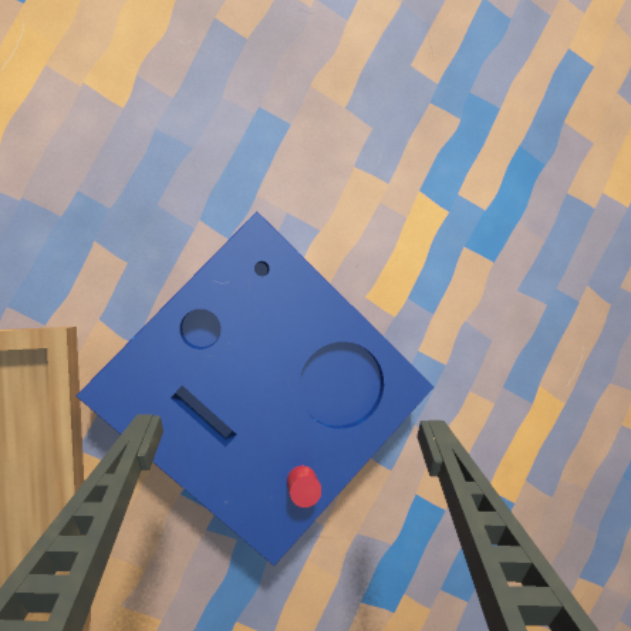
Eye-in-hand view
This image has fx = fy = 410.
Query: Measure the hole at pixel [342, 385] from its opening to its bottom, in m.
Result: Approx. 0.004 m.
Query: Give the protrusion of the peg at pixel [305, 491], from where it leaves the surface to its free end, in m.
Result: Approx. 0.009 m.
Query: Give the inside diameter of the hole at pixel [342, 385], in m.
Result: Approx. 0.034 m.
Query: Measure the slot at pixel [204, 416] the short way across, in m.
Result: Approx. 0.006 m.
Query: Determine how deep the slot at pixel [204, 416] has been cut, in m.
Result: Approx. 0.011 m.
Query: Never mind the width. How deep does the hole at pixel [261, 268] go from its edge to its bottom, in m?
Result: Approx. 0.009 m.
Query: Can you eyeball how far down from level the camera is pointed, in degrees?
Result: Approx. 78 deg.
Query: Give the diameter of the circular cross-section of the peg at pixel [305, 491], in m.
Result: Approx. 0.012 m.
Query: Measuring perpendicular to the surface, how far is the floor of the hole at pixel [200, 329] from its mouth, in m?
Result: Approx. 0.009 m.
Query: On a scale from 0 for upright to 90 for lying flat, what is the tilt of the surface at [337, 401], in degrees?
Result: Approx. 90 deg.
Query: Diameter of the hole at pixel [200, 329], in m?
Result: Approx. 0.015 m.
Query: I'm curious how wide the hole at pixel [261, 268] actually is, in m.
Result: Approx. 0.006 m.
